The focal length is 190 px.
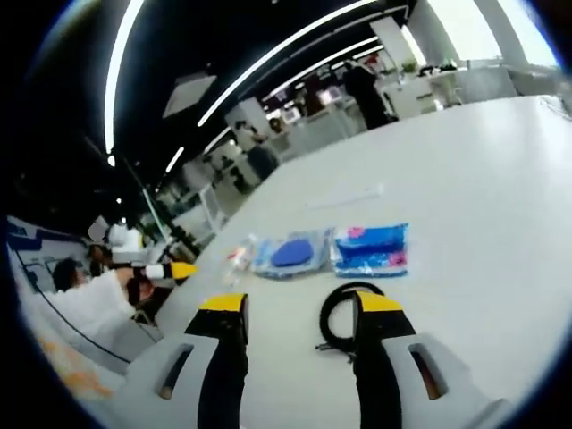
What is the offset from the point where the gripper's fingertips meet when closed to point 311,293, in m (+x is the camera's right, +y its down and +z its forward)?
(0.016, 0.093, 0.182)

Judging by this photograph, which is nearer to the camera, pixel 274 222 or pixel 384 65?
pixel 274 222

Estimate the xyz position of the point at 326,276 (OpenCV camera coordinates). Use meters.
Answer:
(0.055, 0.122, 0.325)

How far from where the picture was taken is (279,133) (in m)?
2.64

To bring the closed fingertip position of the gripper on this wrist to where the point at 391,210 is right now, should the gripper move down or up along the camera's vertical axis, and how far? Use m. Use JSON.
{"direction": "up", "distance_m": 0.053}

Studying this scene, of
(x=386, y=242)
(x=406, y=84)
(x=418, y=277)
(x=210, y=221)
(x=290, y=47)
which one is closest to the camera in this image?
(x=418, y=277)

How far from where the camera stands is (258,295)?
14.66 inches

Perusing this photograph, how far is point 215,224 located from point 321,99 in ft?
6.87

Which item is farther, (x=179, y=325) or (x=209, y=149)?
(x=209, y=149)

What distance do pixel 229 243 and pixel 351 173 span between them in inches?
20.16

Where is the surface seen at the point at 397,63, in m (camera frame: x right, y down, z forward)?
(2.790, -4.049, 3.478)

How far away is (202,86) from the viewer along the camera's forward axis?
2573 millimetres

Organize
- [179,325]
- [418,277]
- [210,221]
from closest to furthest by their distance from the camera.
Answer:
1. [418,277]
2. [179,325]
3. [210,221]

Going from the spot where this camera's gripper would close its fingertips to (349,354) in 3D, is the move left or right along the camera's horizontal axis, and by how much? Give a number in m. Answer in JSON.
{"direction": "right", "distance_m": 0.055}

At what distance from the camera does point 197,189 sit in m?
4.70

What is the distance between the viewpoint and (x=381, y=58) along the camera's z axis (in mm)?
3630

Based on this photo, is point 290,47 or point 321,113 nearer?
point 321,113

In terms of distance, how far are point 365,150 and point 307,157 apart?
443 mm

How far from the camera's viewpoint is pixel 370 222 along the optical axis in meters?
0.37

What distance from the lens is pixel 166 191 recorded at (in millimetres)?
4229

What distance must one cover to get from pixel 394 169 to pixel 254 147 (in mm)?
3521

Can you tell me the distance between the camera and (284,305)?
31.7 centimetres

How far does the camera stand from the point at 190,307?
46.0 centimetres

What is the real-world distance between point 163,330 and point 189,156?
203.07 inches

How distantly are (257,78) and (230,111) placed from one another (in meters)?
1.09

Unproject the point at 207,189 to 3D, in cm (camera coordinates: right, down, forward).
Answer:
(-80.7, -17.9, 159.2)

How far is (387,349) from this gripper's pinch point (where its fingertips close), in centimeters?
8.1
